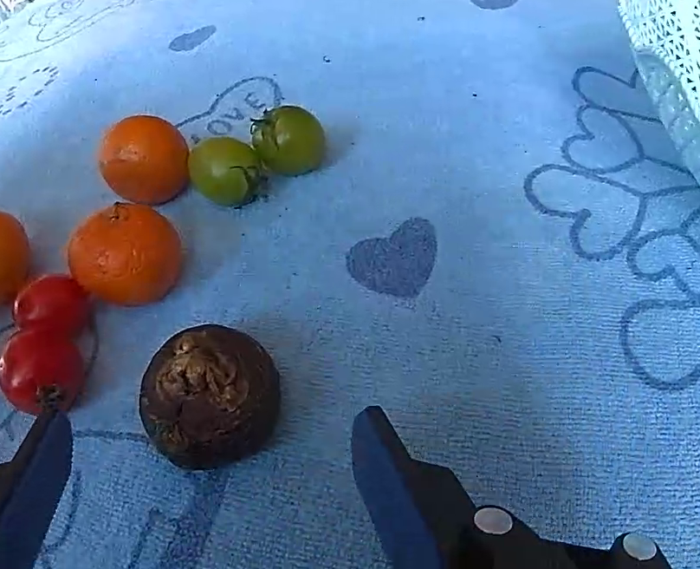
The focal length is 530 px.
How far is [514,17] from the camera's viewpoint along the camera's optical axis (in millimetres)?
308

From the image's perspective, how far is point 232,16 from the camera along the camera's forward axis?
0.353 m

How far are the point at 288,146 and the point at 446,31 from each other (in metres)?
0.164

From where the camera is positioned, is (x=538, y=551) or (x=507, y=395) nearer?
(x=538, y=551)

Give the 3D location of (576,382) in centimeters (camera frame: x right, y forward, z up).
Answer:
(6.8, 14.5, -2.7)

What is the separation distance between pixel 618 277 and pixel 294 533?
131 mm

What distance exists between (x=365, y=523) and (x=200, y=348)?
64mm

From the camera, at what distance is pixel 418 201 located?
0.202 m

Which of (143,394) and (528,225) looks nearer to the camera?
(143,394)

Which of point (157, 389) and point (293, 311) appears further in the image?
point (293, 311)

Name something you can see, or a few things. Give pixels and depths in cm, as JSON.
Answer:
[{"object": "blue towel", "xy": [307, 552], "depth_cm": 12.2}, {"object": "dark brown wrinkled fruit", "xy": [210, 396], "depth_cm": 13.0}]

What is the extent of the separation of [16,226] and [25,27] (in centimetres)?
40.1

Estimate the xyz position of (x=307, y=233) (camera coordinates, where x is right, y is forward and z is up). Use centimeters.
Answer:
(-1.6, 19.6, 1.9)

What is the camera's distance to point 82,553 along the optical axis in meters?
0.121

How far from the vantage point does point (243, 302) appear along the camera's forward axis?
177 millimetres

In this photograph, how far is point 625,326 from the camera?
0.508 ft

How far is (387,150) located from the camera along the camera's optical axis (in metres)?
0.226

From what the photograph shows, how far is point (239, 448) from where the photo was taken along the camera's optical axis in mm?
131
